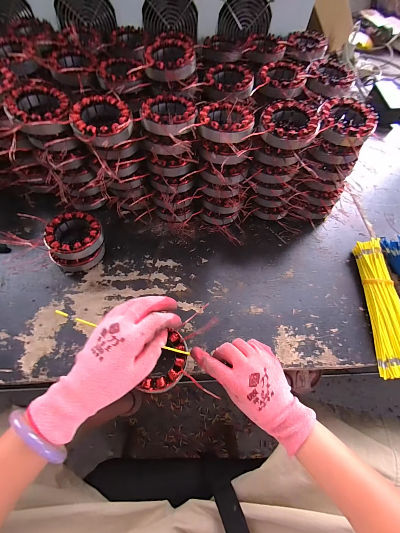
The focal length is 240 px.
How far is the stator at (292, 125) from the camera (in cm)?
37.4
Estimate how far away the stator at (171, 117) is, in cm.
37.7
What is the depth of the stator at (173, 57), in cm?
41.2
